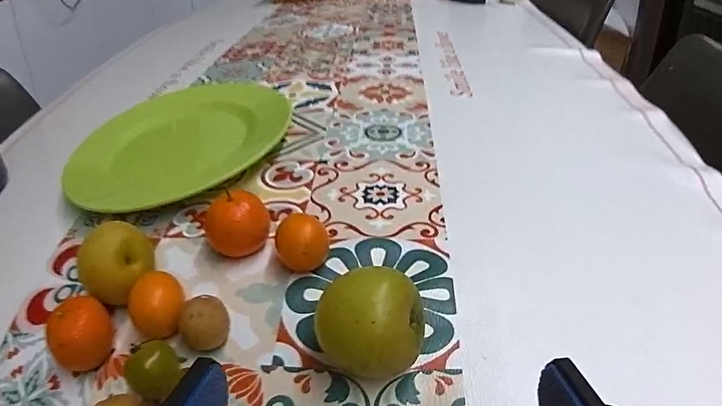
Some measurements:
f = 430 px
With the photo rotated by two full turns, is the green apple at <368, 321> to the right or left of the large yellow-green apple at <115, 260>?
Right
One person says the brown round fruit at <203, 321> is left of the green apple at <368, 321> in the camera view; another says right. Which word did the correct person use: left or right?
Left
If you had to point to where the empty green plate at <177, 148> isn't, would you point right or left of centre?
Right
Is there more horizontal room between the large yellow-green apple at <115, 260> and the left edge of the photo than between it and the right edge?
No
